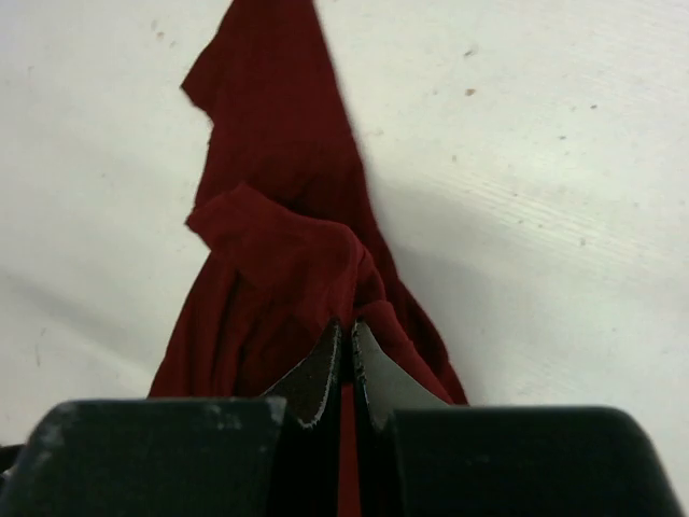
As for the point at column 633, row 362 and the point at column 43, row 81, the farther away is the point at column 43, row 81.
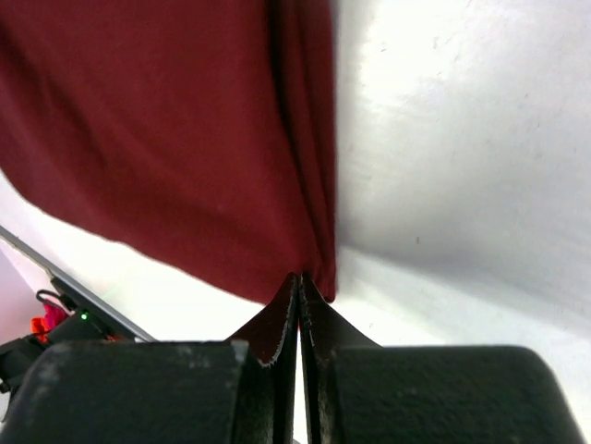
As for the point at column 351, row 121 and the point at column 90, row 294, the farther away is the point at column 90, row 294.
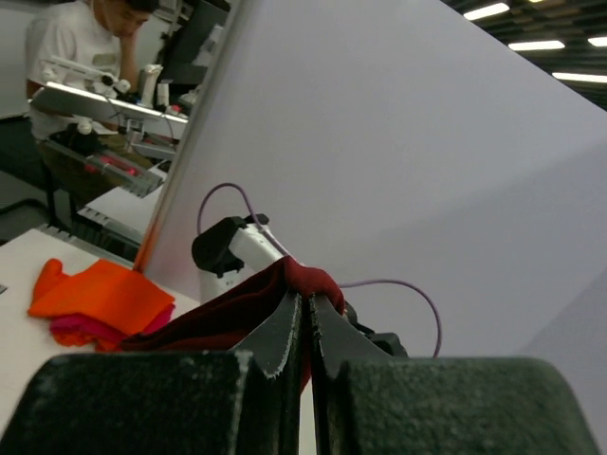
As for the point at column 262, row 68 and the point at column 482, row 257, the farther away is the point at column 482, row 257.
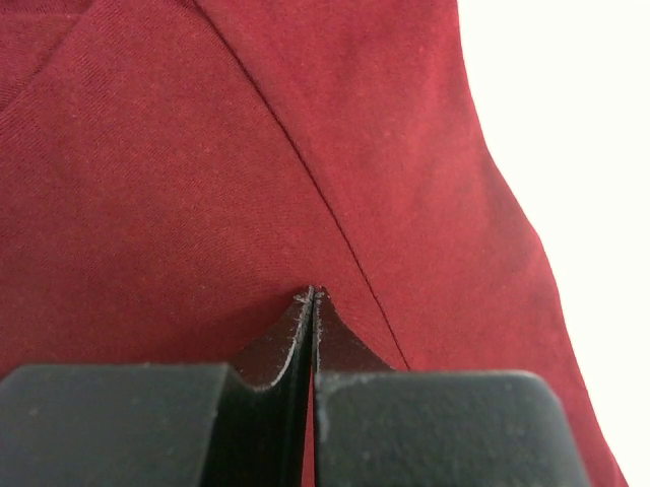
As for the point at column 271, row 141 and the point at column 251, row 366, the farther away is the point at column 271, row 141.
